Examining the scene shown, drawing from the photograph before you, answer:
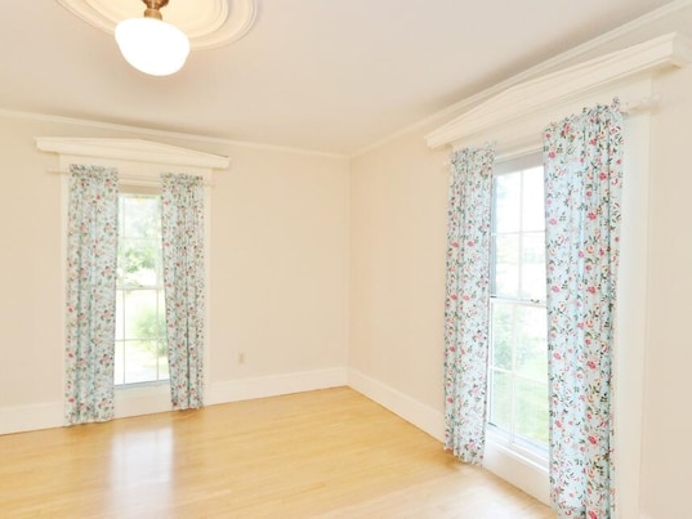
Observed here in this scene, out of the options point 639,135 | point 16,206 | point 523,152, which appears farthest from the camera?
point 16,206

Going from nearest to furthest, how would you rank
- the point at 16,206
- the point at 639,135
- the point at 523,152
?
the point at 639,135
the point at 523,152
the point at 16,206

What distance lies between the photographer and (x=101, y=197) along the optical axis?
10.3ft

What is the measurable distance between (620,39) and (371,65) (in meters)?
1.24

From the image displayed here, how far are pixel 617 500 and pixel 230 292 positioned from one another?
3.18 metres

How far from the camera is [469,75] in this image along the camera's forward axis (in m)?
2.45

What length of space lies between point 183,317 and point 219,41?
2.39 meters

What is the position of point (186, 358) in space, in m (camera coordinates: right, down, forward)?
(-1.49, 0.92, 3.46)

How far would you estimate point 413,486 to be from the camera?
2.42 meters

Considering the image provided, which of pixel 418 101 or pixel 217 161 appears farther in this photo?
pixel 217 161

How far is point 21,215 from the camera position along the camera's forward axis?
2940mm

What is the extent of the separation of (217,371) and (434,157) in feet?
9.23

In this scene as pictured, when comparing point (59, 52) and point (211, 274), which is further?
point (211, 274)

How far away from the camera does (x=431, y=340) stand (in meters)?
3.17

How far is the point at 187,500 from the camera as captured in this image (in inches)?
85.4

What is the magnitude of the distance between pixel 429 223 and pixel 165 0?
2.30 m

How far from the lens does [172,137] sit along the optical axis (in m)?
3.50

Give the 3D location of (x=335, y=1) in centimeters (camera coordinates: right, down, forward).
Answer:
(-5, -114, 169)

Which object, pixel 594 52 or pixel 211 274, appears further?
pixel 211 274

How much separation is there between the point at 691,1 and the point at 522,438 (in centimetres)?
244

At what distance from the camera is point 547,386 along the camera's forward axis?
93.6 inches

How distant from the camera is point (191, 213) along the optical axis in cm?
348

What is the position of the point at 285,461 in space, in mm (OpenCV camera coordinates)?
(-428, 1410, 2643)
